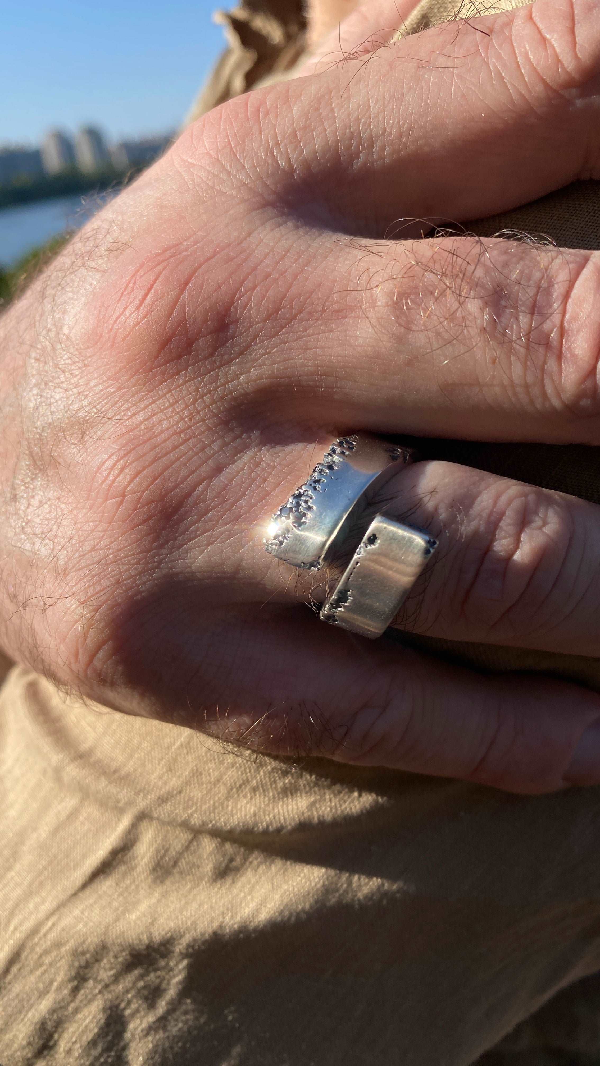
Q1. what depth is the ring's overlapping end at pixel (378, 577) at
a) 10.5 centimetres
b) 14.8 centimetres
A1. a) 10.5 centimetres

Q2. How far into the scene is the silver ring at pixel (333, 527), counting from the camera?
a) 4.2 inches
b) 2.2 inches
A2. a) 4.2 inches

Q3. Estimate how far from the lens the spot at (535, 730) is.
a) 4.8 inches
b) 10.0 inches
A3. a) 4.8 inches

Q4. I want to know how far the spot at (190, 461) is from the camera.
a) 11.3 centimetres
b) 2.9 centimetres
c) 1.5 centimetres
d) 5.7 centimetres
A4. a) 11.3 centimetres

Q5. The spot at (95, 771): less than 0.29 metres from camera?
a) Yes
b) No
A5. a) Yes

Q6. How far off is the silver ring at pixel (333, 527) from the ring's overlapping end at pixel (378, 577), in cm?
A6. 0.8 centimetres.

